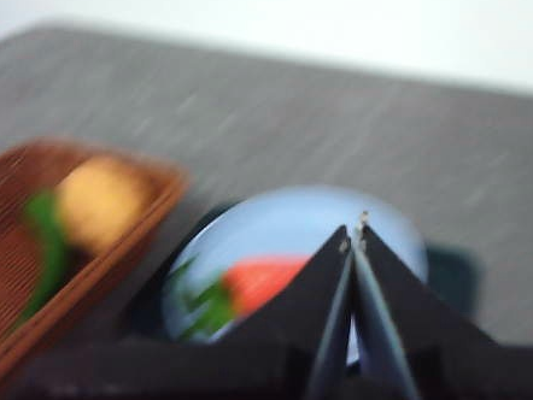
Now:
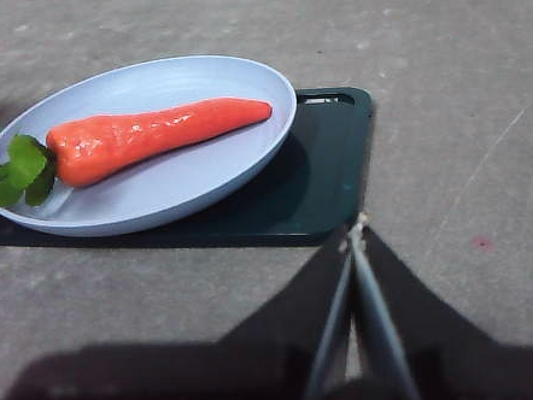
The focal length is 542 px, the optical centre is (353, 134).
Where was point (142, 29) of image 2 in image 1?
[288, 129]
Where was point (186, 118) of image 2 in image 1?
hidden
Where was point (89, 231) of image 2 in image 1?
hidden
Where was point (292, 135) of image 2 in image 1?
hidden
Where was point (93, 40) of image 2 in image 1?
[247, 133]
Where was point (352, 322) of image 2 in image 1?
on the gripper
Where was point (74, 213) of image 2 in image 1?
hidden
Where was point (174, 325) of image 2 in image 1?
out of view
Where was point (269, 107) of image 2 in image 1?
hidden
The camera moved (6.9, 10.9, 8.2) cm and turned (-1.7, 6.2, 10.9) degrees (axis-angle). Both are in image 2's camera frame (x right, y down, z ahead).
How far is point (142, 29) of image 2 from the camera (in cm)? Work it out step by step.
Same point in image 1: (288, 129)
Lens distortion: small
Without the rotation = (288, 129) rotated by (1.7, -6.2, -10.9) degrees = (226, 131)
Shift in y = 131 - 29 = 102 px
Pixels from centre = 131 - 134 = -3 px
Depth = (focal length · move down - pixels from centre · move ahead) / shift = (542 · 10.9 - (-3) · 8.2) / 102 = (5907.8 - (-24.6)) / 102 = 5932.4 / 102 = 58.2 cm
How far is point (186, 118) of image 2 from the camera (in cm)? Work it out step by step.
Same point in image 1: hidden, so can't triangulate
Depth by eye ≈ 35.3 cm
